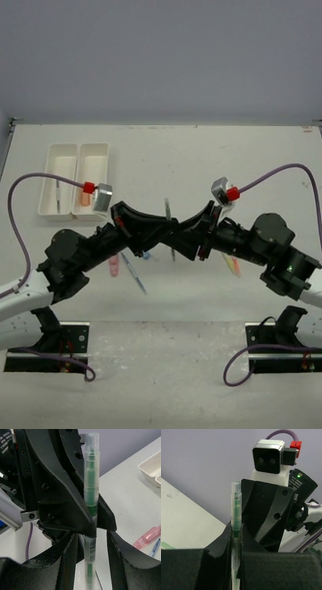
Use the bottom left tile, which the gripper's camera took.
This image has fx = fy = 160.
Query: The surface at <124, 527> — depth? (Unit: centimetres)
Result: About 49.6 centimetres.
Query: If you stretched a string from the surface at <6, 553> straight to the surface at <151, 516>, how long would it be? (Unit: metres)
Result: About 0.625 metres.
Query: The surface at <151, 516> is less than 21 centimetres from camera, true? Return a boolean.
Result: False
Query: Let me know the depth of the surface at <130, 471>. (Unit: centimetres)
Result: About 64.4 centimetres.
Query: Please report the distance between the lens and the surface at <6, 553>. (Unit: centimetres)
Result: About 73.9 centimetres.
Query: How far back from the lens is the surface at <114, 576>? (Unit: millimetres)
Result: About 80 millimetres.
